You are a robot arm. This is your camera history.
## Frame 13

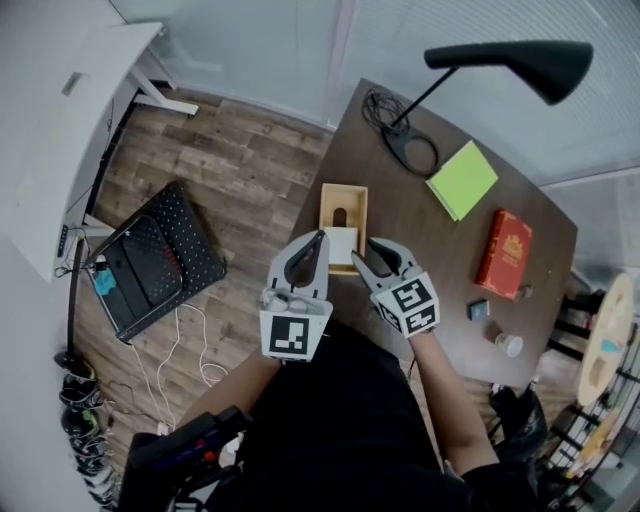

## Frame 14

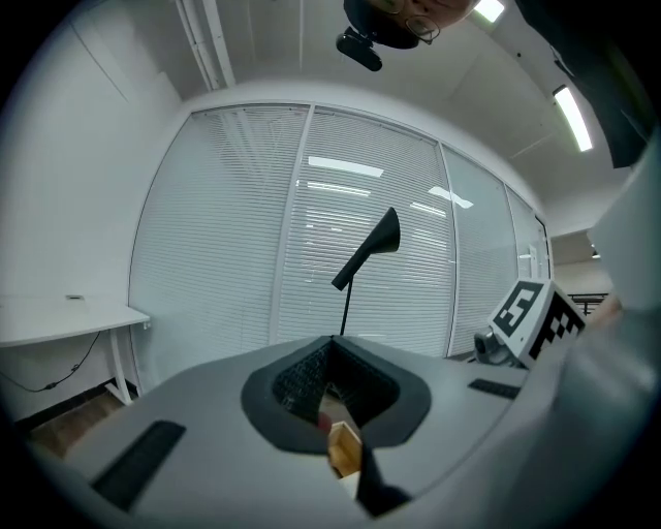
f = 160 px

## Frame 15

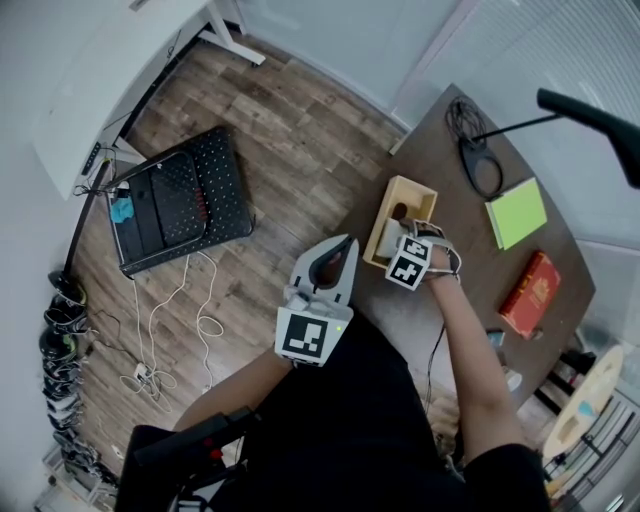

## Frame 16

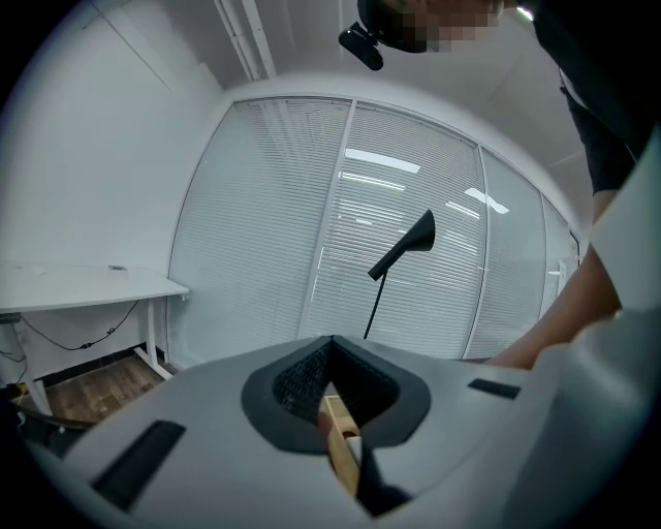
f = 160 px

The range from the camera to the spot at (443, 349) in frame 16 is 0.771 metres.
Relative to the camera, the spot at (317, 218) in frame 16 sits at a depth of 0.819 metres.
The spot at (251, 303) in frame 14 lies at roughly 0.694 metres from the camera.
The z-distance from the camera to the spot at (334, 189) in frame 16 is 0.813 metres.
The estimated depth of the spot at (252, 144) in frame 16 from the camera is 0.841 metres.
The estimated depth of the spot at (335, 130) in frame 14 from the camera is 0.853 metres.
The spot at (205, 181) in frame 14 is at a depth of 0.708 metres.
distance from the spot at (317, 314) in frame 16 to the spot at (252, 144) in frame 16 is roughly 1.168 metres
